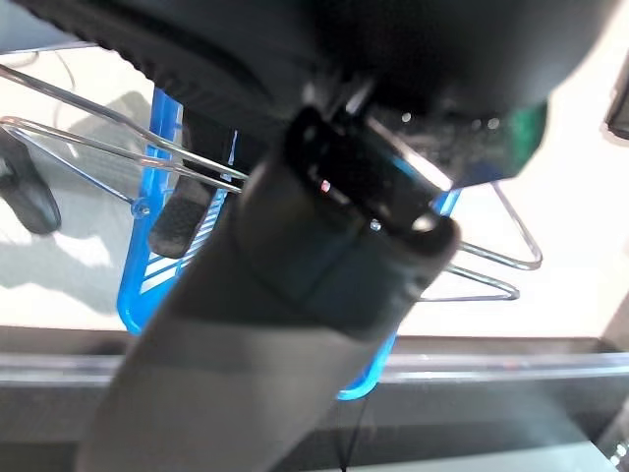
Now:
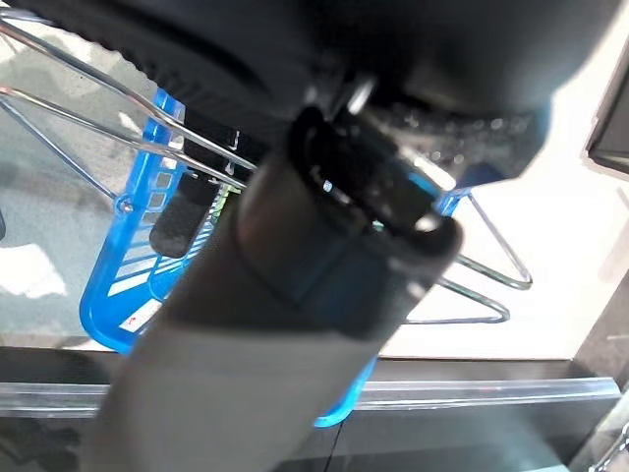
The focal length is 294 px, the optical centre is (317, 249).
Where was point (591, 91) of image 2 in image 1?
[607, 64]
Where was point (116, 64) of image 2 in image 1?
hidden
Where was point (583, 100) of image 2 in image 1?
[600, 73]
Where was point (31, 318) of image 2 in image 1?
[85, 302]
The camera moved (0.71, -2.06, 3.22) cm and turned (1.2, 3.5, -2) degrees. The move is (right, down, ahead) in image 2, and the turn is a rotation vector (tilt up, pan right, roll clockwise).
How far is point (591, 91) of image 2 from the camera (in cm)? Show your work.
Same point in image 1: (607, 64)
Lens distortion: too large to triangulate
Depth by eye: about 55.5 cm
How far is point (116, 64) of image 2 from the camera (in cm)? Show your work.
Same point in image 1: hidden, so can't triangulate
Depth by eye: about 38.7 cm
